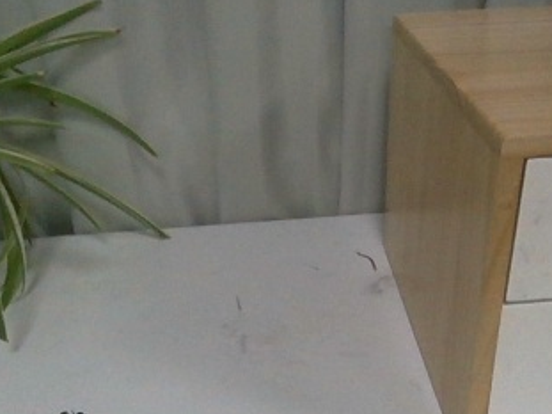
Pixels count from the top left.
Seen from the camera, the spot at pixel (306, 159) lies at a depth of 64.8 centimetres.
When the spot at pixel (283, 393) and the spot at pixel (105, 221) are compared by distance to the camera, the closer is the spot at pixel (283, 393).
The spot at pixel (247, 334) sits 53.7 centimetres from the camera.
